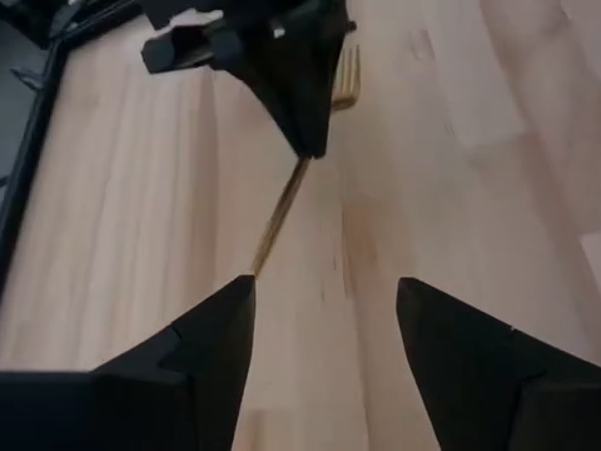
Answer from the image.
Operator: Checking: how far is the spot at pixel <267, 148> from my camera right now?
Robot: 36.3 cm
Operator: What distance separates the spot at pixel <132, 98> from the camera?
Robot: 48.3 cm
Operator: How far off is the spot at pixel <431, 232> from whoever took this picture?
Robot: 27.3 cm
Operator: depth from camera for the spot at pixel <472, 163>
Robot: 28.0 cm
